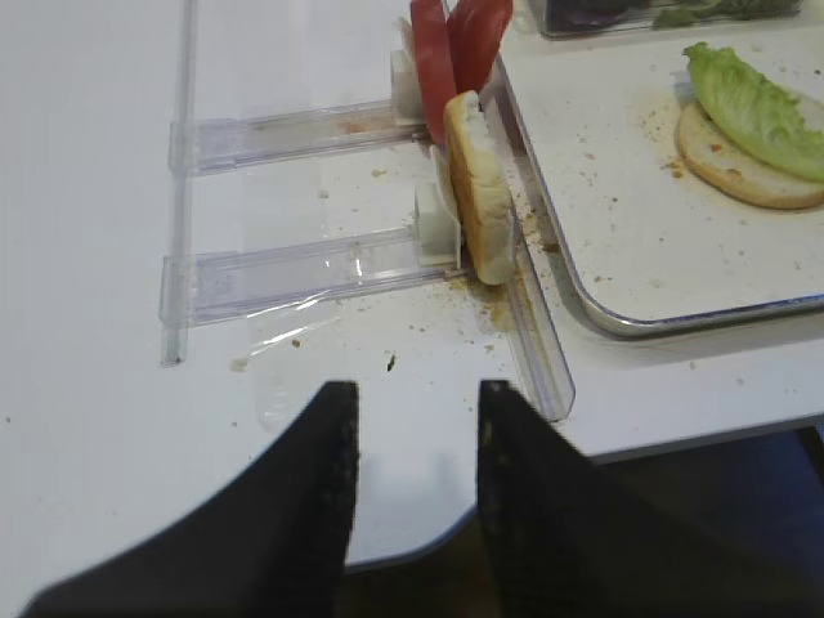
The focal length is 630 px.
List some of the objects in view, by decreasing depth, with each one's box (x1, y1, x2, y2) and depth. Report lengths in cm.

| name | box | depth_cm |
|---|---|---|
| bread slice | [677, 102, 824, 210] | 34.6 |
| green lettuce leaf | [684, 42, 824, 183] | 33.5 |
| white tray | [505, 21, 824, 335] | 32.6 |
| red tomato slice | [411, 0, 457, 144] | 32.5 |
| red tomato slice | [448, 0, 512, 93] | 32.2 |
| bread slice | [444, 91, 515, 286] | 25.1 |

